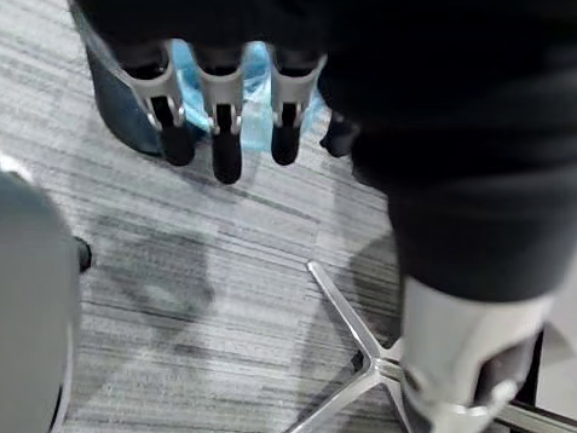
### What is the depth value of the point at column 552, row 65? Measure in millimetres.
41 millimetres.

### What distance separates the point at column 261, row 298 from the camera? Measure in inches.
The point at column 261, row 298 sits about 24.1 inches away.

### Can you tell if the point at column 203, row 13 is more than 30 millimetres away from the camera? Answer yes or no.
yes

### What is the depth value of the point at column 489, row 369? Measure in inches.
Depth: 2.8 inches.

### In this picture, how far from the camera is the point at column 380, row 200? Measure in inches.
29.8 inches or so.

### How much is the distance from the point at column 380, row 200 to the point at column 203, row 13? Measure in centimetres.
About 71.8 centimetres apart.

